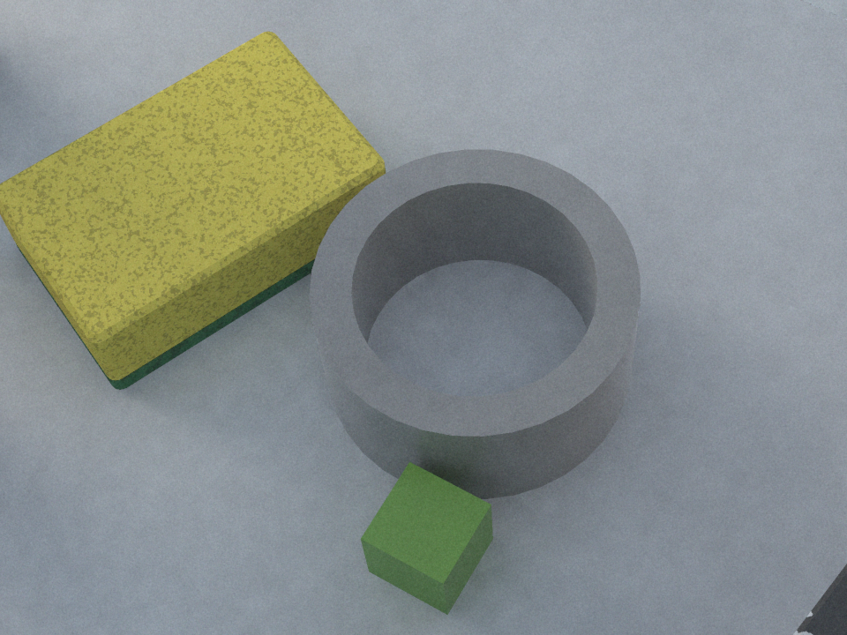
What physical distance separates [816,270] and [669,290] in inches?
2.00

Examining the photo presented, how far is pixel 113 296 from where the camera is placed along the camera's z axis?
1.667 ft

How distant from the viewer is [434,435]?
0.47 metres

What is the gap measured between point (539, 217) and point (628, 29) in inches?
4.63

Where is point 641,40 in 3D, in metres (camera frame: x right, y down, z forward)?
(0.081, -0.103, 0.591)

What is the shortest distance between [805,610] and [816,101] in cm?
19.2

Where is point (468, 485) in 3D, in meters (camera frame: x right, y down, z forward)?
(0.014, 0.053, 0.497)

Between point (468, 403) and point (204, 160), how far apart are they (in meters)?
0.13

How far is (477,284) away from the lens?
54.5 cm

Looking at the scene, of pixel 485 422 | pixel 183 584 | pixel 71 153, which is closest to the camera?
pixel 485 422

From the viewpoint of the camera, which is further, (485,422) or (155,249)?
(155,249)

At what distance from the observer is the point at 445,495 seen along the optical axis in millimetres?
477

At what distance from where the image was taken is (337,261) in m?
0.50

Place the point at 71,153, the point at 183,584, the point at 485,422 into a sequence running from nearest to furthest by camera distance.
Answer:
1. the point at 485,422
2. the point at 183,584
3. the point at 71,153

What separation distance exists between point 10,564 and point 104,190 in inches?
4.95

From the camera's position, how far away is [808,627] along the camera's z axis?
0.21 m

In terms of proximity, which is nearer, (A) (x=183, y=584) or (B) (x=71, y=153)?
(A) (x=183, y=584)

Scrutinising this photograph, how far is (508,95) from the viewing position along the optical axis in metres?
0.58

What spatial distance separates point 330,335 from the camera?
0.48 metres

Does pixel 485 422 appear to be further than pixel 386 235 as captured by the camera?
No

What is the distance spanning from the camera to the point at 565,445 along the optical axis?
0.49m

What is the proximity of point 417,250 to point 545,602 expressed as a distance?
0.412 feet

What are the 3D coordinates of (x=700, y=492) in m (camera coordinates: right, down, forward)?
(0.088, 0.056, 0.503)
